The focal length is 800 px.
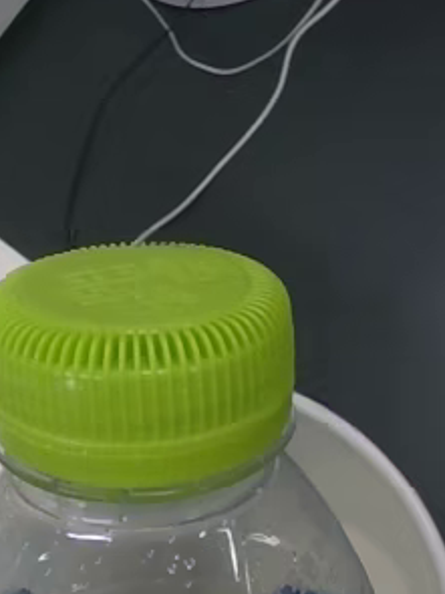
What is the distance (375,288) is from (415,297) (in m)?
0.066

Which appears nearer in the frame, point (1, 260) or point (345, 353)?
point (1, 260)

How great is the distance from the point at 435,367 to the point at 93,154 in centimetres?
81.1

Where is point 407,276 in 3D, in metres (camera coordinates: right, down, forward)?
(0.298, -0.030, 1.320)

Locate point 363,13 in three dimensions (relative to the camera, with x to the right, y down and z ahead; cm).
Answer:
(26.3, -53.4, 156.9)

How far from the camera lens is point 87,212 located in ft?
5.170

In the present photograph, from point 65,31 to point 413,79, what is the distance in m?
0.792

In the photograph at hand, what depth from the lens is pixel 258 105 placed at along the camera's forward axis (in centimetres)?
155.5

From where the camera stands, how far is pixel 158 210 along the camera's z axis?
1.526 meters

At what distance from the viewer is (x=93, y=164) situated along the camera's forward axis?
1.621 metres

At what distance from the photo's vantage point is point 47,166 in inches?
65.24

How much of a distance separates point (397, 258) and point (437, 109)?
0.290 m

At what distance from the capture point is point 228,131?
155.2 cm

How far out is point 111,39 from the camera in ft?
5.740

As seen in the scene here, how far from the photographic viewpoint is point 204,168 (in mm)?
1533

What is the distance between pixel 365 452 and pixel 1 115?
1.632 meters

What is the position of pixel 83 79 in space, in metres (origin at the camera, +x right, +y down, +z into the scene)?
(-0.299, -0.464, 1.723)

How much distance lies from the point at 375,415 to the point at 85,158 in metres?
0.802

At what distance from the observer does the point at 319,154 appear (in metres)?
1.468
